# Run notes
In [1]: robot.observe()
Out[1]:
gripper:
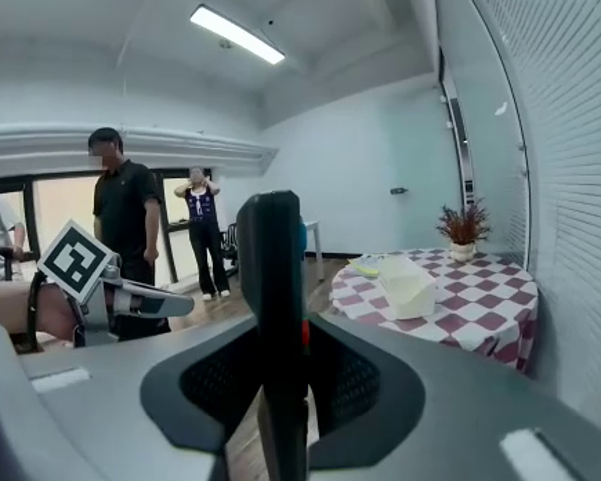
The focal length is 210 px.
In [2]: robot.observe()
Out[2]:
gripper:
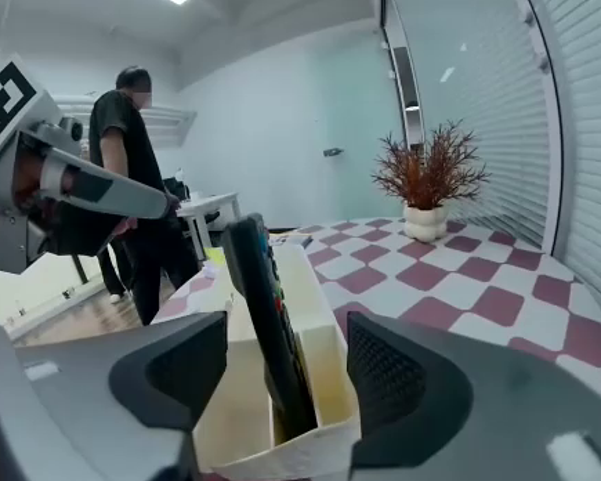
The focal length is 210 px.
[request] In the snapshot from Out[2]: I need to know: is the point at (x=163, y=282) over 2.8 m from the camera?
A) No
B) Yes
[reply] A
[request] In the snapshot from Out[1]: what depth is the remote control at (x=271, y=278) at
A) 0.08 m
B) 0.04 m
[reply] A
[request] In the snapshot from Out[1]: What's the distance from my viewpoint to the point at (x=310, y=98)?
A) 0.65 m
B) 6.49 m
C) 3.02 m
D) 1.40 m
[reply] C
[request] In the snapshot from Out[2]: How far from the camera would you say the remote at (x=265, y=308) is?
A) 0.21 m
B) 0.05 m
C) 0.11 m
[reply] C
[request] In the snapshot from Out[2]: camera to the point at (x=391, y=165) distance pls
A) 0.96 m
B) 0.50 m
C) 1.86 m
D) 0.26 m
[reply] B
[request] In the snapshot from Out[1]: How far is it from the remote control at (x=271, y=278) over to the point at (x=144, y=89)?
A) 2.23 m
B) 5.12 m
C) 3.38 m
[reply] C
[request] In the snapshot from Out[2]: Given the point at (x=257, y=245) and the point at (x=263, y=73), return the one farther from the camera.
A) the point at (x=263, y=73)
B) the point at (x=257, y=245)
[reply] A
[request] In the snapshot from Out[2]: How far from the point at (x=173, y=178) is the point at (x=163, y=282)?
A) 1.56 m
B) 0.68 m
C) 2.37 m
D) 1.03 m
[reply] A
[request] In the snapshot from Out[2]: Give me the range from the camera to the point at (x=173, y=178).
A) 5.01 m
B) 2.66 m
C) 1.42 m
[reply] B
